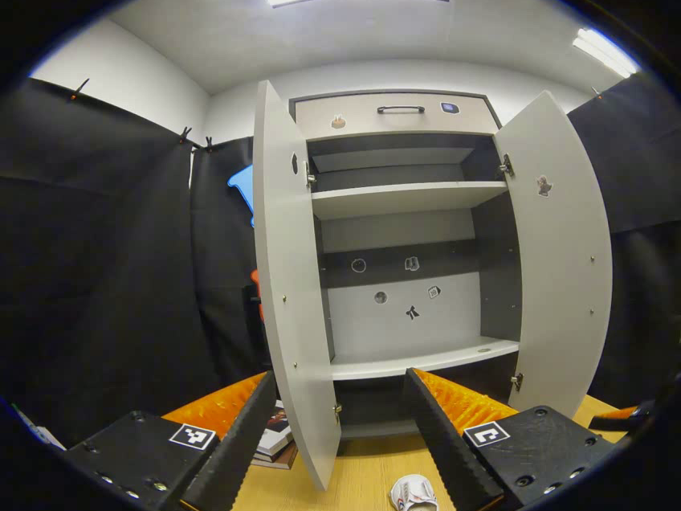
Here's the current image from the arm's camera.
Question: Can you tell me which is farther away, the surface at (226, 219) or the surface at (334, 196)?
Options: the surface at (334, 196) | the surface at (226, 219)
Answer: the surface at (226, 219)

Question: Which is closer to the camera if you compare the surface at (168, 268) and the surface at (247, 211)?
Options: the surface at (247, 211) | the surface at (168, 268)
Answer: the surface at (168, 268)

Question: Camera-to-surface at (230, 175) range?
Options: 39 inches | 7 inches | 22 inches | 12 inches
Answer: 39 inches

Question: Estimate the camera's range to the surface at (345, 395).
Options: 45 inches | 26 inches | 135 inches | 78 inches
Answer: 26 inches

Question: Find the real distance, not the image one, between the surface at (247, 211) and the surface at (226, 219).
Options: 4 inches | 2 inches
Answer: 4 inches

Question: Need depth of the surface at (352, 357) from the camera.
Options: 15 inches | 45 inches | 25 inches | 8 inches
Answer: 25 inches

Question: Roughly how far is the surface at (168, 268) from the surface at (230, 175) in the actual scene?
Options: 11 inches | 6 inches | 20 inches | 37 inches
Answer: 20 inches

